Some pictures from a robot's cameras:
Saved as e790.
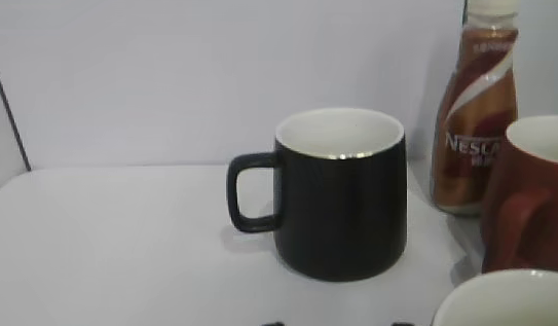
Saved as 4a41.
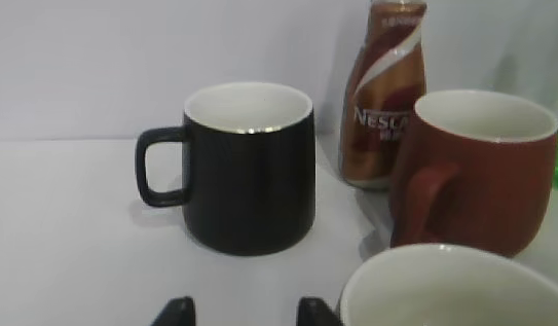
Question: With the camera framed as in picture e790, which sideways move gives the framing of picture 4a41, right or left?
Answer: right

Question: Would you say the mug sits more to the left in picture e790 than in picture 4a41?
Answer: no

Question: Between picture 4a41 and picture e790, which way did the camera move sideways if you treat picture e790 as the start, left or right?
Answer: right

